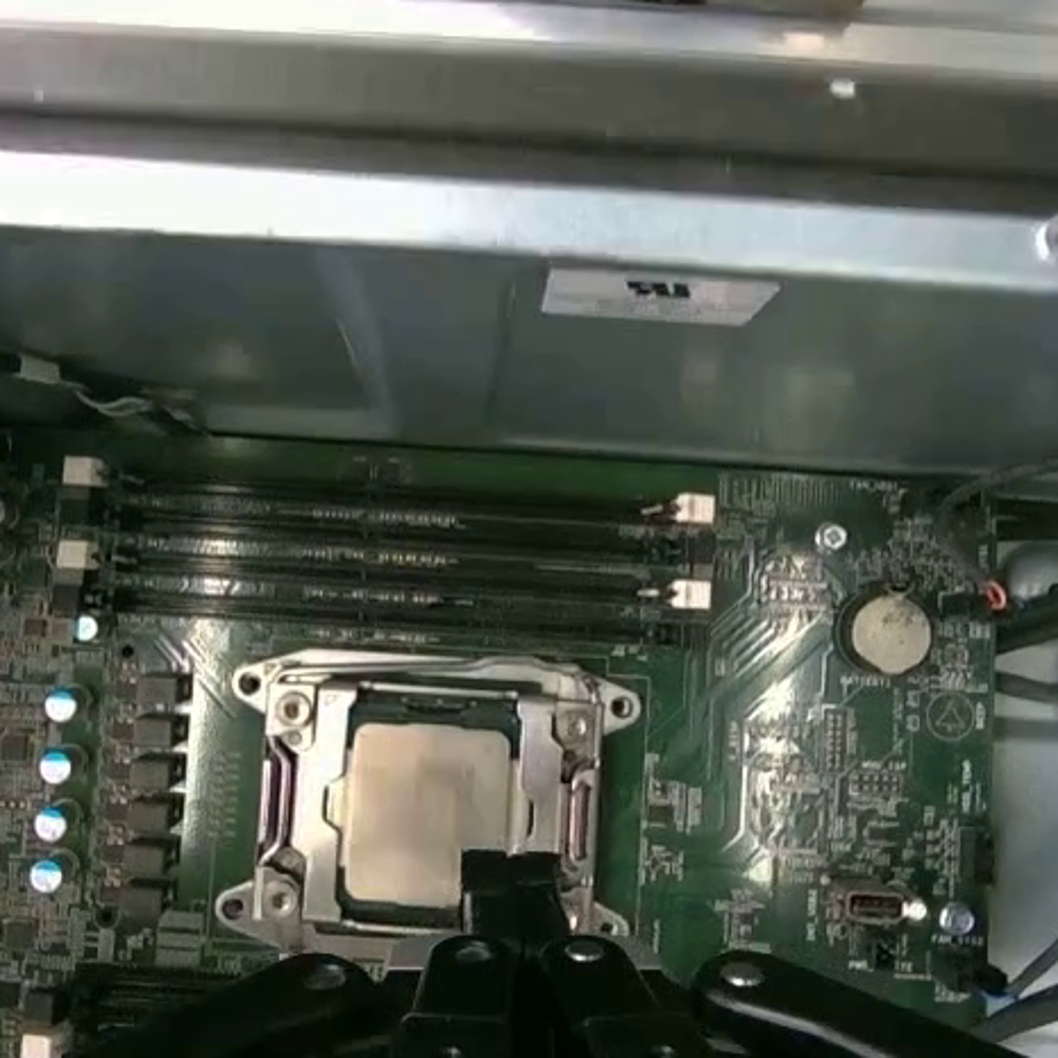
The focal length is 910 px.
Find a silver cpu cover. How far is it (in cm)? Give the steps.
Location: (484, 752)
Edges: (263, 795), (595, 819)
Span in pixels = √((595 − 263)² + (819 − 795)²) = 333 px
Real span ≈ 8.2 cm
Depth = focal length × real span / span in pixels = 910 × 8.2 / 333 = 22.4 cm
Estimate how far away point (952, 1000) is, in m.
0.22
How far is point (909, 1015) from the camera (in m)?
0.10
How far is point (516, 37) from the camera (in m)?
0.08
